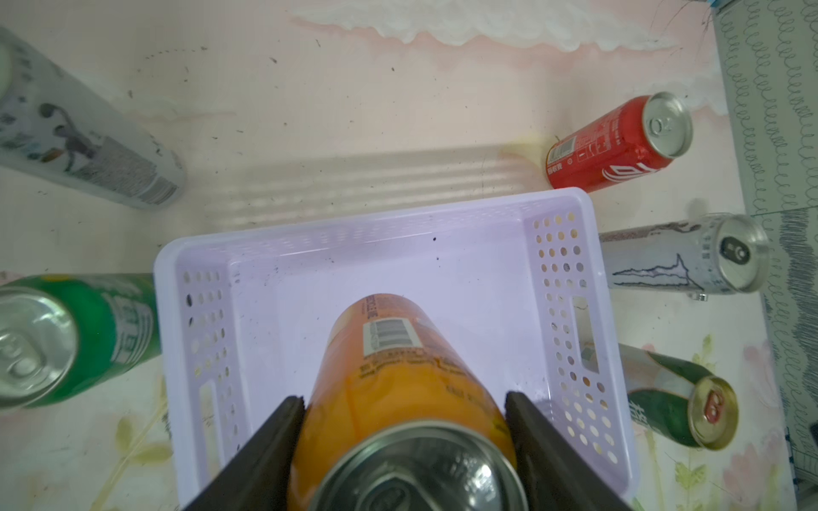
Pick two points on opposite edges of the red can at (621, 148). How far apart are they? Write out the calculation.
Real span ≈ 6.1 cm
Edge pixels: (602, 116), (637, 176)
Apparent span = sqrt((637 - 602)^2 + (176 - 116)^2) = 69 px
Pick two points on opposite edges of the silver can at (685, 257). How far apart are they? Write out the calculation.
Real span ≈ 5.3 cm
Edge pixels: (682, 221), (688, 292)
Apparent span = sqrt((688 - 682)^2 + (292 - 221)^2) = 71 px
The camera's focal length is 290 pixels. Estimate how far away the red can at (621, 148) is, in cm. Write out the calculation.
Distance from the camera = focal length * real span / apparent span = 290 * 6.1 / 69 = 25.6 cm
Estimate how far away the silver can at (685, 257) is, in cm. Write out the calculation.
Distance from the camera = focal length * real span / apparent span = 290 * 5.3 / 71 = 21.6 cm
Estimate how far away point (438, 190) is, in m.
0.315
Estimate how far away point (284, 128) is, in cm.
28.4
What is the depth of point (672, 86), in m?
0.406
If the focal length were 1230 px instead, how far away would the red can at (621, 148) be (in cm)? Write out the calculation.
Distance from the camera = focal length * real span / apparent span = 1230 * 6.1 / 69 = 108.7 cm
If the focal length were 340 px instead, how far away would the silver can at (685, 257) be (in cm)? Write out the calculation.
Distance from the camera = focal length * real span / apparent span = 340 * 5.3 / 71 = 25.4 cm
